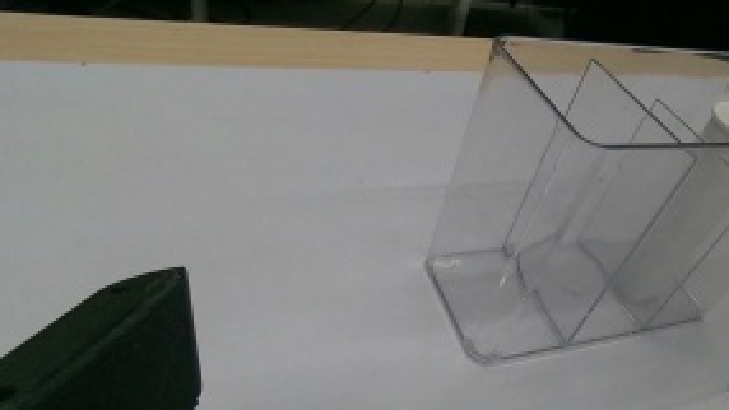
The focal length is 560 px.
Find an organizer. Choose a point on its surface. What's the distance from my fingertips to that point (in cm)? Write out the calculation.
Where the fingertips would meet: pixel (478, 292), depth ≈ 11.2 cm
Organizer: pixel (600, 233), depth ≈ 17.3 cm
Forward = object depth - fingertip depth = 17.3 - 11.2 = 6.1 cm
Right of the fingertips ≈ 4.4 cm
Down from the fingertips ≈ -1.8 cm
Straight-line distance = √(forward² + right² + down²) = √(6.1² + 4.4² + (-1.8)²) = 7.7 cm
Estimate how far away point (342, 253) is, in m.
0.239
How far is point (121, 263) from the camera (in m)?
0.209
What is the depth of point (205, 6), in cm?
141.2
